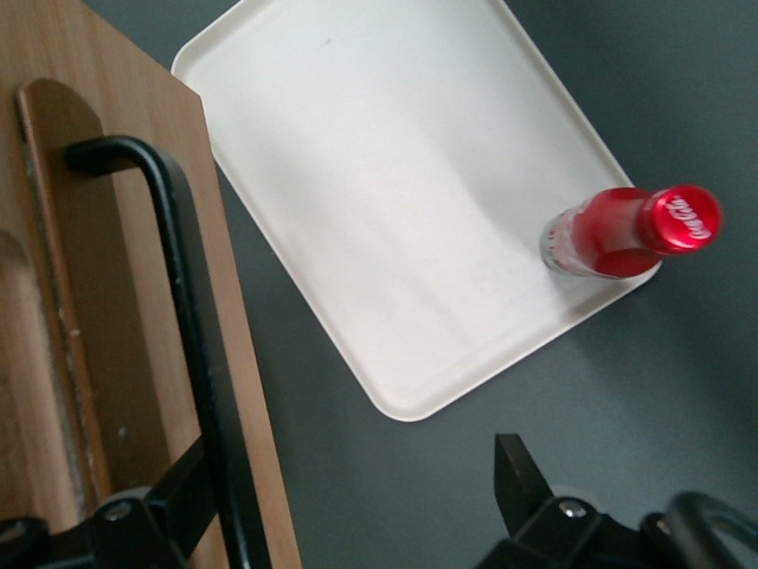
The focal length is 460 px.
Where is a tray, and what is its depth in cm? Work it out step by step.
Location: (398, 141)
Endpoints: (275, 250), (550, 71)
Span in the image = sqrt((550 - 275)^2 + (250 - 71)^2) = 328 px
Real span ≈ 27.1 cm
Depth = focal length * real span / span in the image = 460 * 27.1 / 328 = 38.0 cm
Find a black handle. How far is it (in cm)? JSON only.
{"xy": [101, 157], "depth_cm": 13.7}
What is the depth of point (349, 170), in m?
0.39
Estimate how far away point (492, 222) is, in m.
0.38
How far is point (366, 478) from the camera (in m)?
0.40
